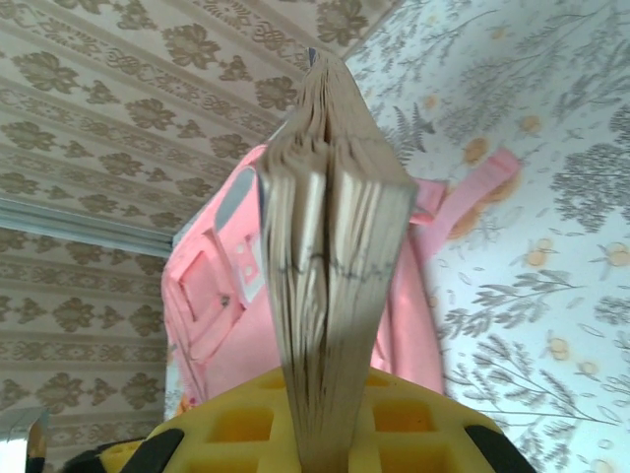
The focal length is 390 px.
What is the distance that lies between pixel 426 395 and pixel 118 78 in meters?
0.59

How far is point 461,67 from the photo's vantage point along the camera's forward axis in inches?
14.08

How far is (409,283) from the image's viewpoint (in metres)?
0.32

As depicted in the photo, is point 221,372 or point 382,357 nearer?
point 382,357

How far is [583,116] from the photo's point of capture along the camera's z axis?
26.8 centimetres

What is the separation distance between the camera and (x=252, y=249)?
447 mm

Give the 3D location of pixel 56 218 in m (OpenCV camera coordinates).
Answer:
(-0.525, -0.036, 0.764)

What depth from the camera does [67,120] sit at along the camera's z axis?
57.6 centimetres

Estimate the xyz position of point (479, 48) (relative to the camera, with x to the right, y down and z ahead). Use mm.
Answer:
(147, -170, 346)

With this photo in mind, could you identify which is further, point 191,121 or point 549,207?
point 191,121

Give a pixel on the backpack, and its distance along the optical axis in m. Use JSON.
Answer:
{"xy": [212, 296], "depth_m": 0.498}

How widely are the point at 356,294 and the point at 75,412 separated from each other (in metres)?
0.81

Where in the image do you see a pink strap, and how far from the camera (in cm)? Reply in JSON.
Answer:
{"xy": [472, 192], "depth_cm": 31.8}

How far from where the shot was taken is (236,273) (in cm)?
46.5

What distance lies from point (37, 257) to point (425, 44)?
775 mm

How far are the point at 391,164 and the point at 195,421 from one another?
2.09 inches

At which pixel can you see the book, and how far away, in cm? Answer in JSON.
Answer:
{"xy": [330, 227], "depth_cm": 5.1}

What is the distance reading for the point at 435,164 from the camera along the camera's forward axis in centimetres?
35.6

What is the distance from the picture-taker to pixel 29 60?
0.49 meters
